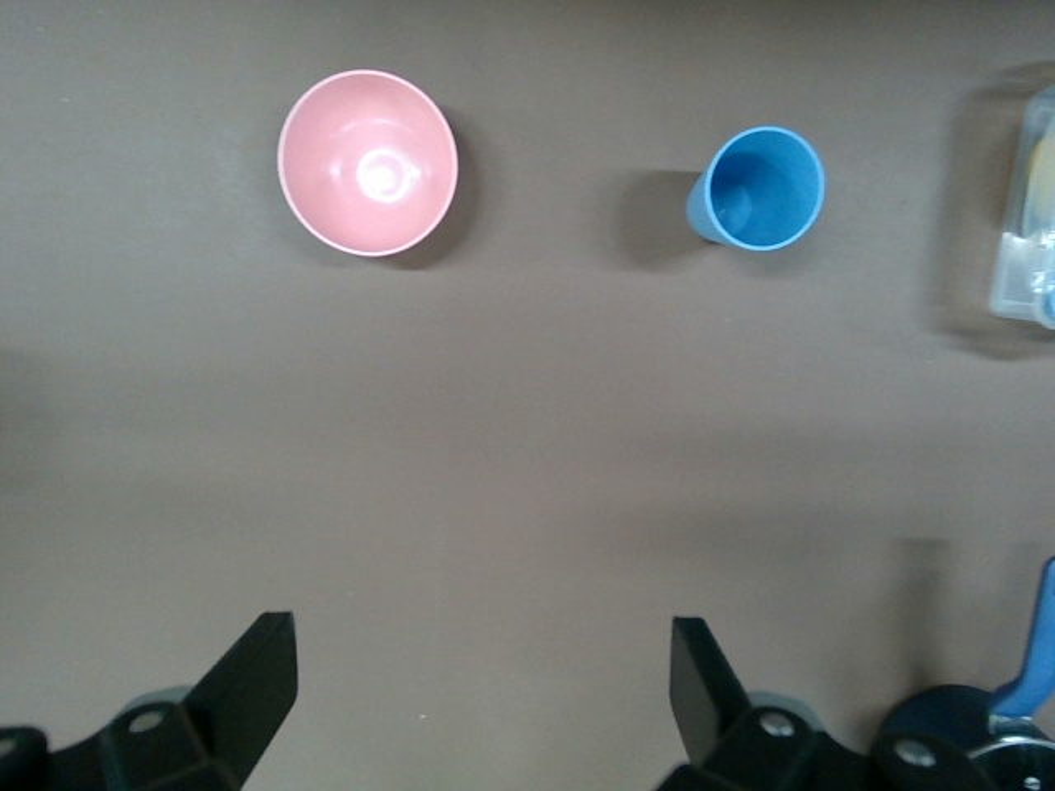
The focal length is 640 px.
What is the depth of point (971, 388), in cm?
57.2
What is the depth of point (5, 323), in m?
0.550
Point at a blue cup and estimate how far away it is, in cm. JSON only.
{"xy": [755, 198], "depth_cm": 52.8}
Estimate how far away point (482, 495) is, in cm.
58.2
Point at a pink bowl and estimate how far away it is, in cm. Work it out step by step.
Position in the image: (368, 155)
Opposite edges: (368, 71), (368, 256)
Size in pixels = 256 - 71 = 185 px
Actual size ≈ 13.6 cm
Distance = focal length * actual size / size in pixels = 640 * 13.6 / 185 = 47.0 cm
